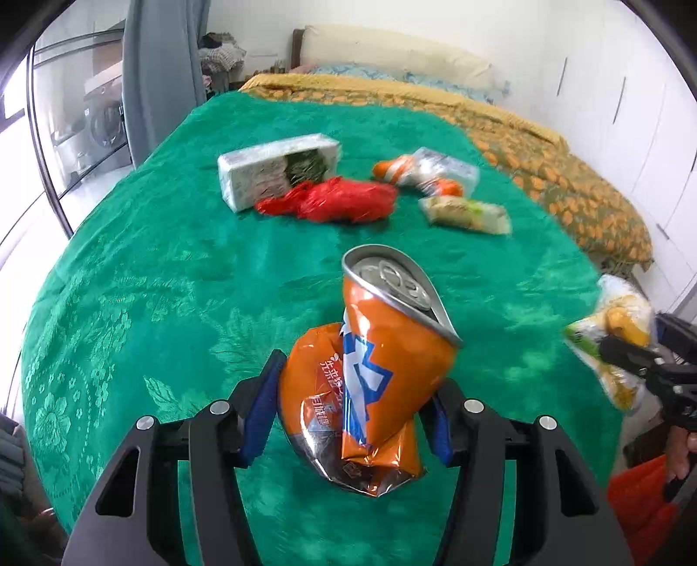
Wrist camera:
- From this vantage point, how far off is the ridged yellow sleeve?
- I don't see a ridged yellow sleeve.
- Where in the image can you see the crushed orange can?
- (x=374, y=379)
- Is a green-covered table visible? (yes/no)
- Yes.
